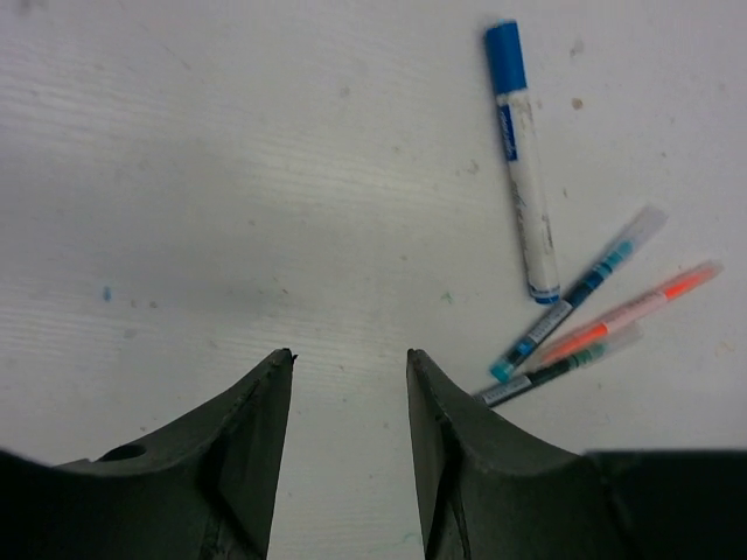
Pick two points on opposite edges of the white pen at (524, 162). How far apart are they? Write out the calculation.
Actual span ≈ 1.5 cm
Edge pixels: (508, 165), (538, 160)
Apparent span = √((538 − 508)² + (165 − 160)²) = 30 px
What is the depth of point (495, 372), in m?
0.26
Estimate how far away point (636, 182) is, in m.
0.27
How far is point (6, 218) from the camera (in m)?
0.17
